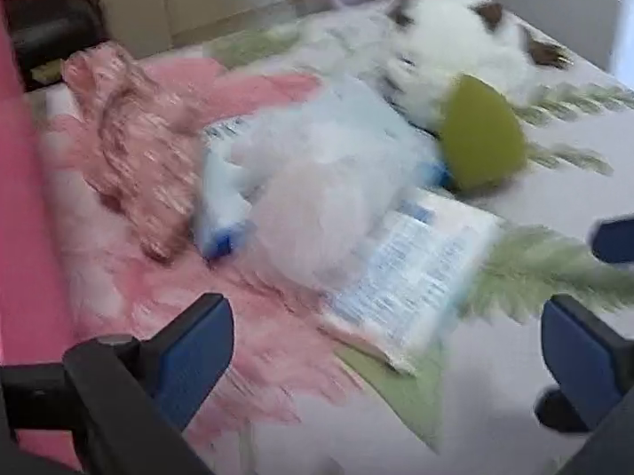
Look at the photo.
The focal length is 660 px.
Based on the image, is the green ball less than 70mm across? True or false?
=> True.
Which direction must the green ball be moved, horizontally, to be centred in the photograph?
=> Left.
